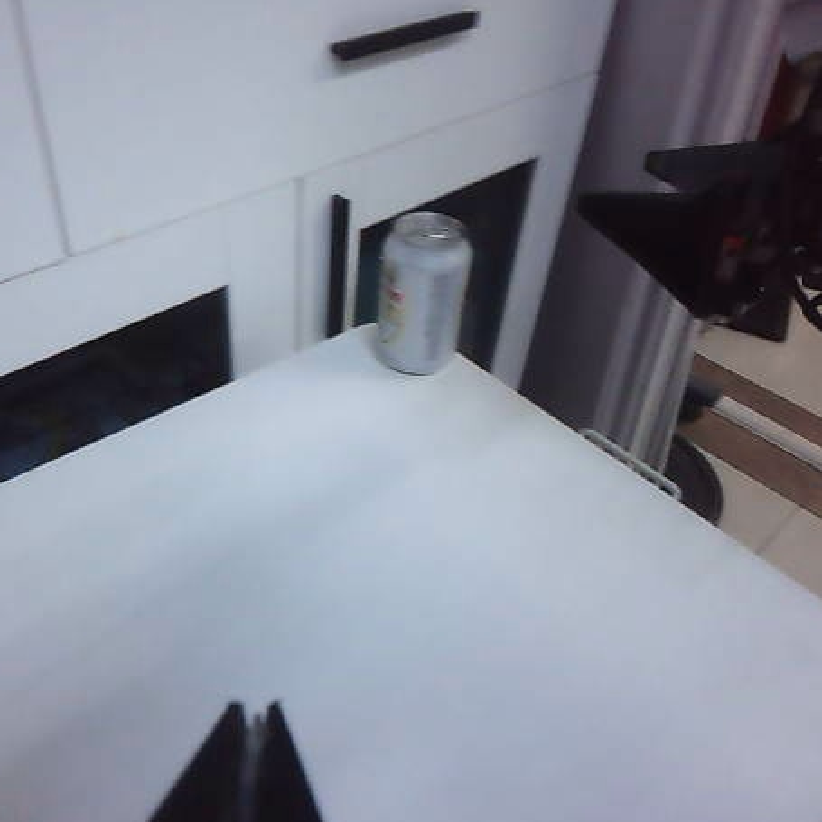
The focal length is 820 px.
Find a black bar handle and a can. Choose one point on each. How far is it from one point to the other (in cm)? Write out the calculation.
Black bar handle: at (383, 40), depth ~ 61.2 cm
Can: at (423, 248), depth ~ 58.7 cm
Difference in the image plane ~ 16.1 cm
Depth difference = 61.2 - 58.7 = 2.5 cm
Straight-line distance = sqrt(difference in the image plane**2 + depth difference**2) = sqrt(16.1**2 + 2.5**2) = 16.3 cm
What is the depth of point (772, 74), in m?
0.760
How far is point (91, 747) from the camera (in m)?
0.418
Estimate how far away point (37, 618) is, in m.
0.473
